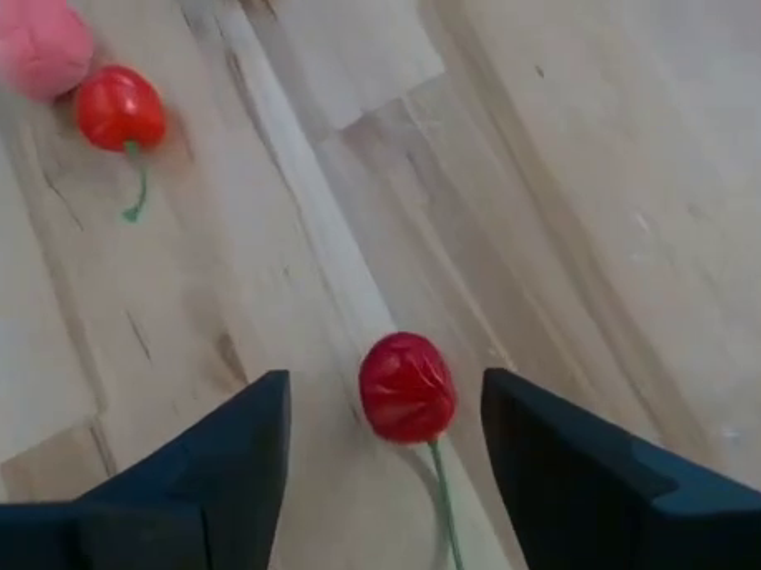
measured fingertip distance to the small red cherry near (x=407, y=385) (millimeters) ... 17
